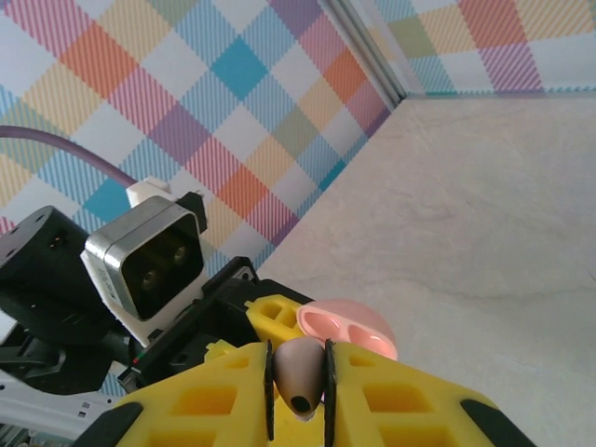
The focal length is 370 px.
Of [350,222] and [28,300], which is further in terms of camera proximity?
[350,222]

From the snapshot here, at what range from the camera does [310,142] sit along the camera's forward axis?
830mm

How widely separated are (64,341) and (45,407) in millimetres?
290

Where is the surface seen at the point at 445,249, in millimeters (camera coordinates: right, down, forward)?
(213, 34, 510)

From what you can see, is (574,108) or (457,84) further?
(457,84)

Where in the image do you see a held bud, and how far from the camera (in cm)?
[298, 372], 7.9 cm

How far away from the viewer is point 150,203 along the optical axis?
161 millimetres

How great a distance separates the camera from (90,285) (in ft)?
0.73

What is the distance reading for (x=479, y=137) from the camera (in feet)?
1.97

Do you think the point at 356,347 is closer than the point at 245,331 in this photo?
Yes

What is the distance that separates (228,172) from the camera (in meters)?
0.76

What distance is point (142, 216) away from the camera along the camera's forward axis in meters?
0.15

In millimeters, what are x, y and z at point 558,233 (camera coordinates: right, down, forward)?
(308, 10, 422)

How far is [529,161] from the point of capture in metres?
0.51

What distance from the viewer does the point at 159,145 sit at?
689 millimetres

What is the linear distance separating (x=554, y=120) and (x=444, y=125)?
186 millimetres

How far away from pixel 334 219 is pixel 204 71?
0.38 meters

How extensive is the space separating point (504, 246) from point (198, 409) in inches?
18.83
